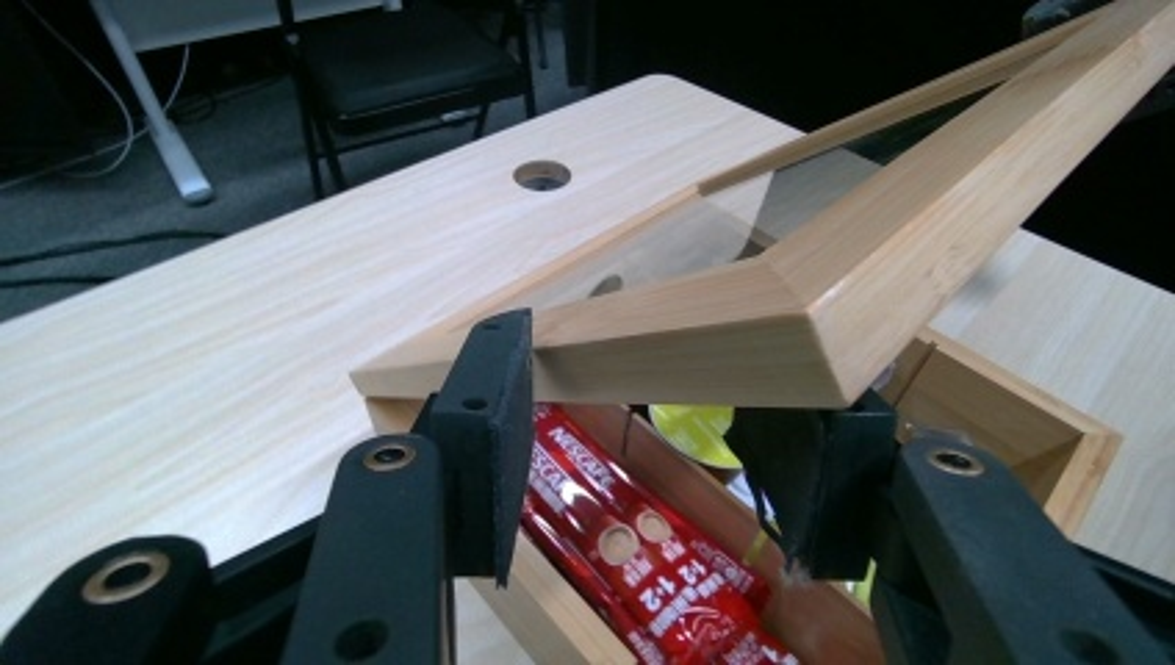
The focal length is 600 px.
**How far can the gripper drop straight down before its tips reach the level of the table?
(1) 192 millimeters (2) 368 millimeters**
(1) 192 millimeters

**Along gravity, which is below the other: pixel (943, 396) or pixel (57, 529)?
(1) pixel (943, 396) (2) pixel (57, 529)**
(2) pixel (57, 529)

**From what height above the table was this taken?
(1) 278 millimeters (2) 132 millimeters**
(1) 278 millimeters

